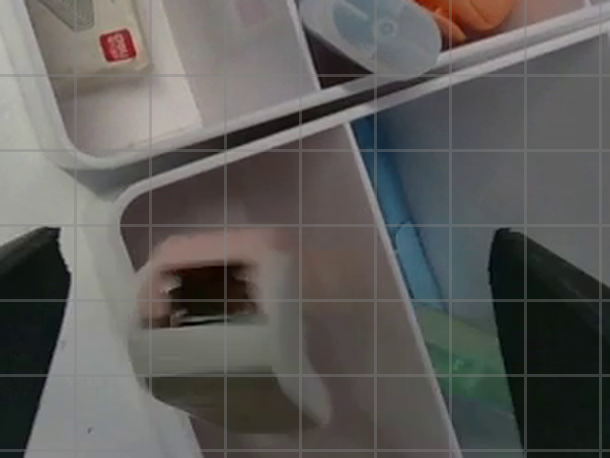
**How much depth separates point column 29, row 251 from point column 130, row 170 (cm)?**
2.8

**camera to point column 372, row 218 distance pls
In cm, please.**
15.4

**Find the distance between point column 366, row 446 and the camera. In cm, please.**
20.6

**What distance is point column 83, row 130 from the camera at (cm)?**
22.1

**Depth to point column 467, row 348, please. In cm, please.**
19.7

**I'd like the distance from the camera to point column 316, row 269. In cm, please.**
19.5

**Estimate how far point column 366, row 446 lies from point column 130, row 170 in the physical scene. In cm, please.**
9.6

